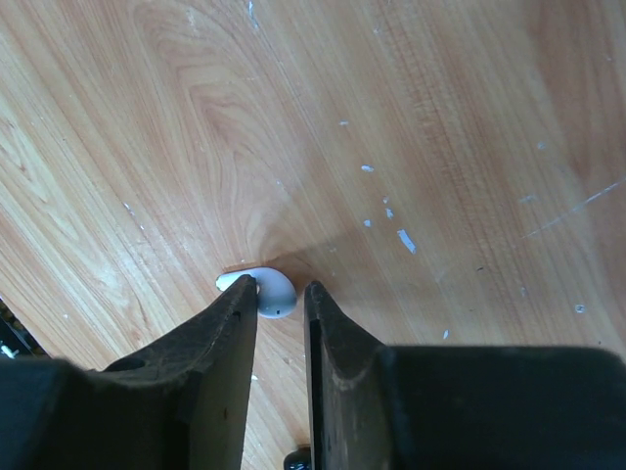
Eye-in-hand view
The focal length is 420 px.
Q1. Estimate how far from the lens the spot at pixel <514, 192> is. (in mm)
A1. Roughly 117 mm

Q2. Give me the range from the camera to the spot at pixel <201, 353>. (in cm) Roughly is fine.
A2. Roughly 8 cm

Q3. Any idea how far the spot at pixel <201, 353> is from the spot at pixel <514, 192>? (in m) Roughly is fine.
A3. Roughly 0.09 m

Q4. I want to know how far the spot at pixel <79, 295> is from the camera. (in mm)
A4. Roughly 193 mm

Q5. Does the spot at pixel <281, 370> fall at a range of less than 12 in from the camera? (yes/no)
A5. Yes

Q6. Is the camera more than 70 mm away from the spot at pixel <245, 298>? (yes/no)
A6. Yes

